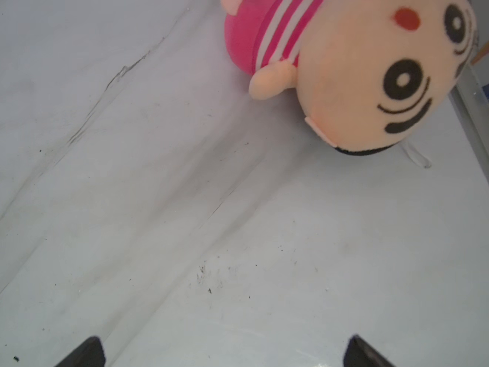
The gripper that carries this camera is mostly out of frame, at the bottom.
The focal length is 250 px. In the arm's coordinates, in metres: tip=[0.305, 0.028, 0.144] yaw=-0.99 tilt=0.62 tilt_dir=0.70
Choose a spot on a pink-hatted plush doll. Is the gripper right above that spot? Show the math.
Pink-hatted plush doll: pixel (372, 58)
Where the gripper would land: (232, 291)
Offset right in the image ≈ 0.090 m
Offset up in the image ≈ 0.143 m
Image right, in the arm's axes = (cos(yaw), sin(yaw)) = (cos(-0.99), sin(-0.99)) = (0.549, -0.836)
Image up, in the arm's axes = (-sin(yaw), cos(yaw)) = (0.836, 0.549)
Move = offset right · image right + offset up · image up = 0.090 · (0.549, -0.836) + 0.143 · (0.836, 0.549) = (0.169, 0.003) m
Goal = tip + move = (0.305, 0.028) + (0.169, 0.003) = (0.474, 0.031) m
Length of the move = √(0.169² + 0.003²) = 0.169 m
Lined up (within 0.02 m)? 0.169 ≥ 0.02, so no
